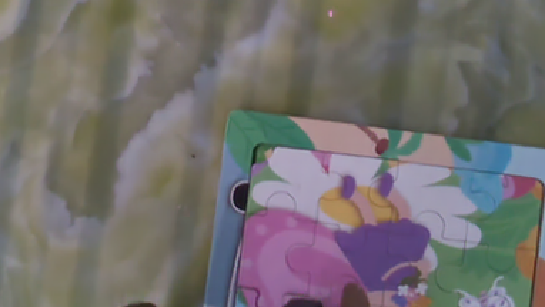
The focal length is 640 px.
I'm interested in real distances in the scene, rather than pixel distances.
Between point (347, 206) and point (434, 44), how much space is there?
7.8cm

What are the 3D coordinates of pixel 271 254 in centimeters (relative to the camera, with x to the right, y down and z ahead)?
(0.0, 4.2, 27.1)

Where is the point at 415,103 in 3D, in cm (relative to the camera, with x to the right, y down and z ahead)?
(6.1, -2.1, 27.8)

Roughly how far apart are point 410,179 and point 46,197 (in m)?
0.15

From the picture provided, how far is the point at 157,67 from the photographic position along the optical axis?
27.2 cm

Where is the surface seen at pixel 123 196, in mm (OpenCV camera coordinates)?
(-64, 18, 273)

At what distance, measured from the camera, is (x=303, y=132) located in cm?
27.1

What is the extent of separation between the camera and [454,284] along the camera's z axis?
0.899ft

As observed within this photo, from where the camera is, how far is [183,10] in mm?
272

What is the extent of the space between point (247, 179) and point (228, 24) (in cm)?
6.6

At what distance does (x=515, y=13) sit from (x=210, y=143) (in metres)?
0.14

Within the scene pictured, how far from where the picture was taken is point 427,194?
0.896 feet

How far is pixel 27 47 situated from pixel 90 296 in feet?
0.36

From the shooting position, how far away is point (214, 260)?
10.71 inches

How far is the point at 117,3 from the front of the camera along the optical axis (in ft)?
0.89

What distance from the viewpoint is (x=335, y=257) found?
0.27 metres

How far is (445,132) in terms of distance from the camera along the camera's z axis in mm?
279

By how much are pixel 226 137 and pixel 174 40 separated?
4.7 centimetres
